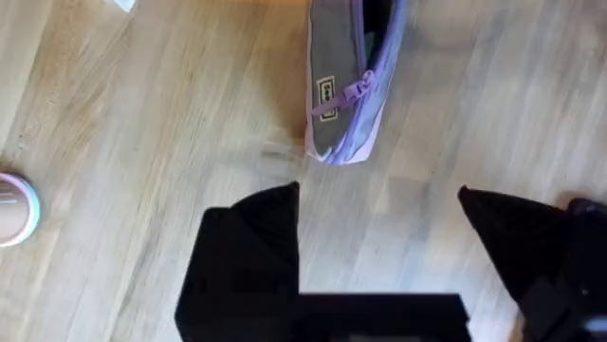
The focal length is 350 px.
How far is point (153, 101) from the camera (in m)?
0.389
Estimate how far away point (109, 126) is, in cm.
39.0
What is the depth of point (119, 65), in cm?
39.0
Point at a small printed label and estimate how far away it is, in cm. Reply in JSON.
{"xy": [325, 82], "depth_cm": 30.9}
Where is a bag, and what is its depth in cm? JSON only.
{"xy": [355, 27], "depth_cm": 28.6}
